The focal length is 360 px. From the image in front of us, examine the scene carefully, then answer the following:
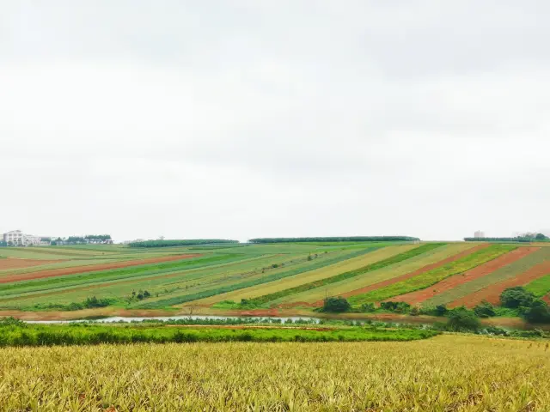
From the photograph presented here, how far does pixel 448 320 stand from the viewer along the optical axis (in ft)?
187

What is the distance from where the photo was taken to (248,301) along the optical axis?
6931 cm

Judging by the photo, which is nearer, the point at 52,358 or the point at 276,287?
the point at 52,358

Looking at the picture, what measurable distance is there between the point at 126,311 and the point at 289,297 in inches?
1186

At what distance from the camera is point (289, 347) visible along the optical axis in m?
18.6

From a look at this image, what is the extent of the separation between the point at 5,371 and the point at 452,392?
9620 millimetres

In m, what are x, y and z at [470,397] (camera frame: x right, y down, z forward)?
(3.92, 3.85, 7.30)

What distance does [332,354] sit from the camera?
1554 centimetres

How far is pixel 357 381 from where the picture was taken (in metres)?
7.70

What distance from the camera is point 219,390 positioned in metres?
6.52

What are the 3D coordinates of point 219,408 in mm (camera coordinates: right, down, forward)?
(-879, 3208, 5770)

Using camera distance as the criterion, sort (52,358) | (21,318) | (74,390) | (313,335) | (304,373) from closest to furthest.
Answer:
1. (74,390)
2. (304,373)
3. (52,358)
4. (313,335)
5. (21,318)

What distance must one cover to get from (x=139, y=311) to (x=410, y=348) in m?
53.6

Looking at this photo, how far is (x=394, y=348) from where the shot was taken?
21.7 m

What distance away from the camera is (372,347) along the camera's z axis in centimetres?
2242

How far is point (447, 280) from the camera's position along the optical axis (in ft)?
248

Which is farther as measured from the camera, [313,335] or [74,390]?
[313,335]

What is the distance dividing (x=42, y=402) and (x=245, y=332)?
24.9 meters

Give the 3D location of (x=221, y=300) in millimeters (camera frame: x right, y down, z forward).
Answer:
(-10467, 18505, 70938)

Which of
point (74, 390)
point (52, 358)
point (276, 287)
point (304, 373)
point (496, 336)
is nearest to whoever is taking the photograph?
point (74, 390)

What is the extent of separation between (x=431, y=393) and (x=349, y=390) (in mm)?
1573

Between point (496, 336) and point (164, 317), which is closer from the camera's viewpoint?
point (496, 336)

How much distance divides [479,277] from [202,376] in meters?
81.0
